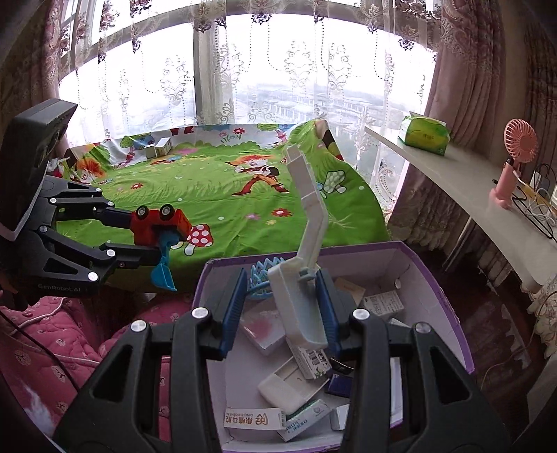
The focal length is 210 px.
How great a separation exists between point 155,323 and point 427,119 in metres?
0.738

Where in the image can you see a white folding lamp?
(299,300)

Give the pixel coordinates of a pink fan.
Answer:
[515,157]

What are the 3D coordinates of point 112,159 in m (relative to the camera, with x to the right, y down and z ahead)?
(-0.647, -0.217, 0.609)

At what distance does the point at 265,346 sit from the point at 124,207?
0.408m

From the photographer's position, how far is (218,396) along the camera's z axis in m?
0.191

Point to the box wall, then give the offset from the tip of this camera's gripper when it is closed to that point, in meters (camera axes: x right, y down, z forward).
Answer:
(414, 260), offset (0.204, 0.031, 0.152)

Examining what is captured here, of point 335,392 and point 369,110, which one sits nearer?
point 335,392

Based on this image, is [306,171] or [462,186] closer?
[306,171]

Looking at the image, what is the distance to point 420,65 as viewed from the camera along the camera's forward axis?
0.589 meters

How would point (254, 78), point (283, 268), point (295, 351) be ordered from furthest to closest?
1. point (254, 78)
2. point (295, 351)
3. point (283, 268)

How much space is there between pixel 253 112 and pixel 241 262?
66.5cm

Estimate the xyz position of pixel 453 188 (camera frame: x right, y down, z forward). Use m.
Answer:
(0.314, -0.051, 0.297)

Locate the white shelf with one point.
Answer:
(470,195)

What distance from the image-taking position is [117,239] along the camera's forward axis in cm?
30.6

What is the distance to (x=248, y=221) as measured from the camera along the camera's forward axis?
1.174 feet

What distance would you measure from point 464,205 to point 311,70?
0.711 meters

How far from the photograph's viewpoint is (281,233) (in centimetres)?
33.2

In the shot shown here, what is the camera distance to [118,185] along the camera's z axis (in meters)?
0.484

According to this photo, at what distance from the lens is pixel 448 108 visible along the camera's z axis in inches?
22.52

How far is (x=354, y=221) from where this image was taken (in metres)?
0.357
